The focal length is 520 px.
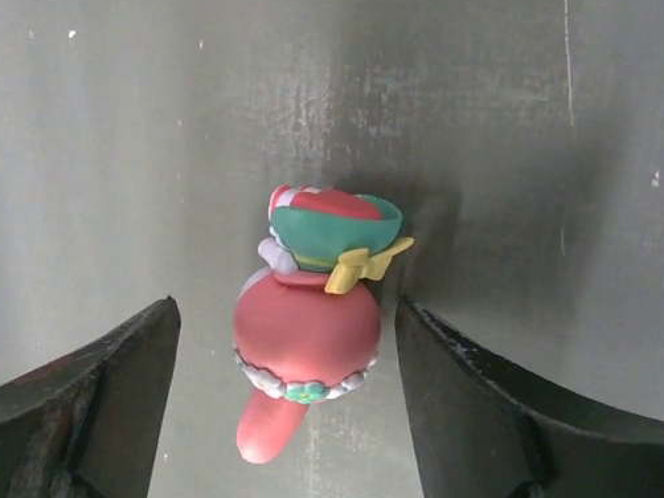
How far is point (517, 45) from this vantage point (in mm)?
123

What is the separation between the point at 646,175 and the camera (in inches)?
4.72

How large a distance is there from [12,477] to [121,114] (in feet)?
0.512

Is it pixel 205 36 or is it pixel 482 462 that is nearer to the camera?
pixel 482 462

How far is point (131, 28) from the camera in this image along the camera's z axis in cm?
17.3

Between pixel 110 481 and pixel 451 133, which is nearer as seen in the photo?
pixel 110 481

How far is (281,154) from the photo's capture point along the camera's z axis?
161mm

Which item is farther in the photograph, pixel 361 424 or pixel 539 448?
pixel 361 424

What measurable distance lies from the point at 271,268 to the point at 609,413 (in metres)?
0.085

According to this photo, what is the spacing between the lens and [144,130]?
0.184m

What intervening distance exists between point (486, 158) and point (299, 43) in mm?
62

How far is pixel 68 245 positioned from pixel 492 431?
20.5 centimetres

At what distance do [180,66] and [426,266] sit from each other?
0.103 meters

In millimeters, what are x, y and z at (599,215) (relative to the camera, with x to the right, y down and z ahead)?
(64, -8, 126)

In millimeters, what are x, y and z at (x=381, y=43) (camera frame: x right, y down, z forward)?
(13, -55, 137)

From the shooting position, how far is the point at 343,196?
12.9 cm

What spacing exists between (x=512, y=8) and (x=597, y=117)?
32 mm

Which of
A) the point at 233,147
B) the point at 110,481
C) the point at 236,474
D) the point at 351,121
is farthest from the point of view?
the point at 236,474

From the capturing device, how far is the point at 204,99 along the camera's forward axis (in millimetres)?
169

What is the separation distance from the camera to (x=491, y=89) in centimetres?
12.9

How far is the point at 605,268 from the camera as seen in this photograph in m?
0.129

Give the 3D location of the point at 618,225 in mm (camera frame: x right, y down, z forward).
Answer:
(67, -6, 125)

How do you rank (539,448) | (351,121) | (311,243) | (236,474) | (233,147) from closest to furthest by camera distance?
1. (539,448)
2. (311,243)
3. (351,121)
4. (233,147)
5. (236,474)
